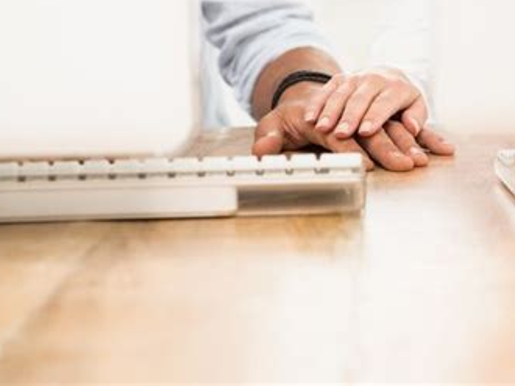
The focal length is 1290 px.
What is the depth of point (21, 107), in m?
0.764
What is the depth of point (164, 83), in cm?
76.5
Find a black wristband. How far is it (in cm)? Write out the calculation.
Pixel: (295, 80)
Edge pixels: (272, 96), (326, 74)
Size in pixels = sqrt((326 - 272)^2 + (96 - 74)^2) = 58 px
Actual size: about 6.0 cm
Distance from the camera = focal length * actual size / size in pixels = 1290 * 6.0 / 58 = 133.4 cm
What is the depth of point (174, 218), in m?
0.837
